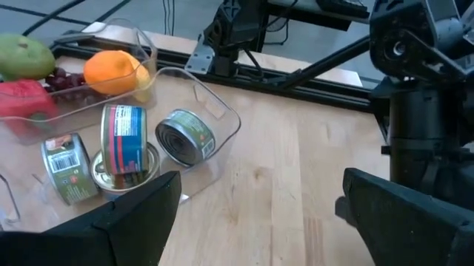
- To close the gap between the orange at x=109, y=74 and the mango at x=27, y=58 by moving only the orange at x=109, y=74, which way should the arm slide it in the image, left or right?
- Left.
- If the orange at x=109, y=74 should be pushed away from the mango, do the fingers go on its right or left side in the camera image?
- Left.
